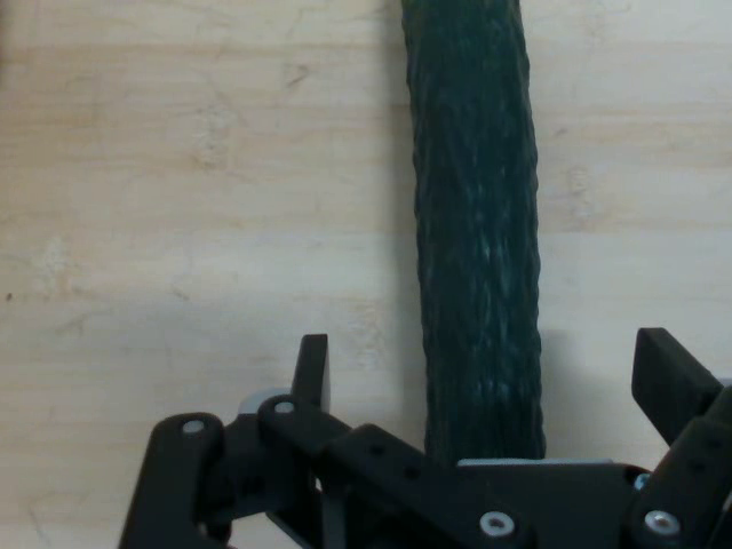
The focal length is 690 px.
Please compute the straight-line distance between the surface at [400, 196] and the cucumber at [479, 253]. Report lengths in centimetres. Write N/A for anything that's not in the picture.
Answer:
5.3 cm.
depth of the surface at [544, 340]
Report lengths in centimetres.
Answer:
23.1 cm.
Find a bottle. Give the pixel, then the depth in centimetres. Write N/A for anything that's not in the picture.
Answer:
N/A
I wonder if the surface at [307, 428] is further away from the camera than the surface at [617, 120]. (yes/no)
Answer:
No.
